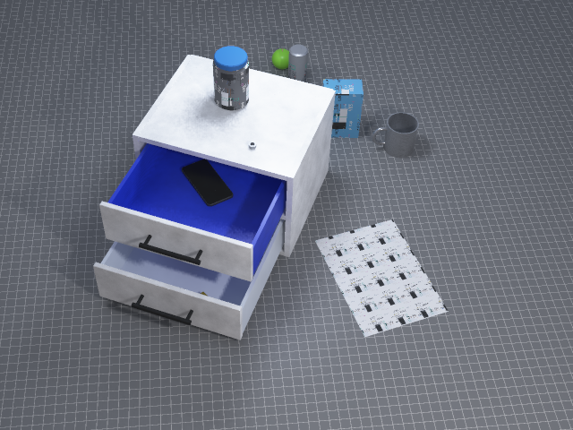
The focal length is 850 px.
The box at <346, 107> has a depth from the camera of 7.4 feet.
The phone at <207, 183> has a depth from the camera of 6.5 feet.
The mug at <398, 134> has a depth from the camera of 7.3 feet.
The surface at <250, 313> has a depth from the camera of 6.2 feet.
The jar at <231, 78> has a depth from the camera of 6.3 feet.
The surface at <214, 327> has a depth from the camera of 6.1 feet.
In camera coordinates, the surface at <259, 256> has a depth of 6.0 feet.
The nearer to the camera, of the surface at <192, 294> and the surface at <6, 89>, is the surface at <192, 294>.
